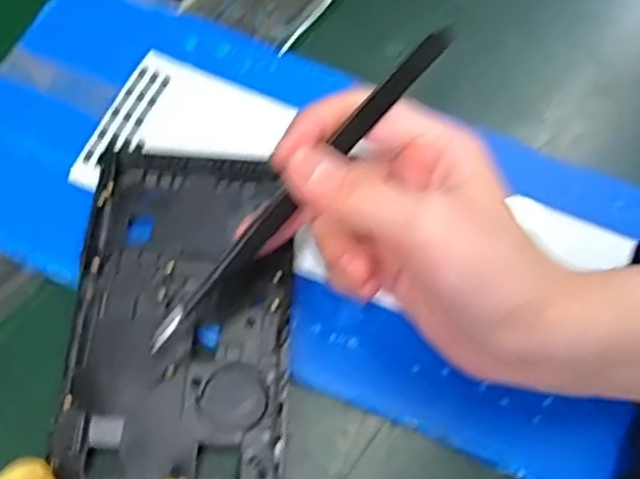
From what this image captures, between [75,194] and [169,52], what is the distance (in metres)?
0.075

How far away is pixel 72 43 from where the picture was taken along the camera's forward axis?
12.25 inches

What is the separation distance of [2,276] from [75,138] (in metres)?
0.061

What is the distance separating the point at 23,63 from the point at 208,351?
0.146m

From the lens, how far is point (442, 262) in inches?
8.60

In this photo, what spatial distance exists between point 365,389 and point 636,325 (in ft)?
0.301

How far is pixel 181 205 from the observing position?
0.928ft

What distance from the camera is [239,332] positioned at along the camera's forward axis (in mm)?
261

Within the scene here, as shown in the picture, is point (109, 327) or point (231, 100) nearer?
point (109, 327)

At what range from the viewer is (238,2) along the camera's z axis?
34.1 cm

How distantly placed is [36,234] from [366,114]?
0.131m

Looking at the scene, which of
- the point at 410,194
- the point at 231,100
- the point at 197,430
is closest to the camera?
the point at 410,194

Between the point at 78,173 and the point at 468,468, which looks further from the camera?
the point at 78,173

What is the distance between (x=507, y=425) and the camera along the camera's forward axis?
0.259 metres

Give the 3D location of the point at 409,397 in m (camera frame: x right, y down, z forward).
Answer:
(0.032, 0.056, 0.260)

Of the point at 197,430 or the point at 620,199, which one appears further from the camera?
the point at 620,199

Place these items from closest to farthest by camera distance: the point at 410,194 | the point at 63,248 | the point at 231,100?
the point at 410,194, the point at 63,248, the point at 231,100

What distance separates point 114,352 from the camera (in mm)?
254

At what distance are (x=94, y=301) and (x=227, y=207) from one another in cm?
6.0

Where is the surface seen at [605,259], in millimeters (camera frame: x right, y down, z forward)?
(115, 8, 296)

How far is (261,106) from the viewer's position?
1.006 feet

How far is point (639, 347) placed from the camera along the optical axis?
22.8 centimetres

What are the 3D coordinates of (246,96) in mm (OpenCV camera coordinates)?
(-31, -59, 309)
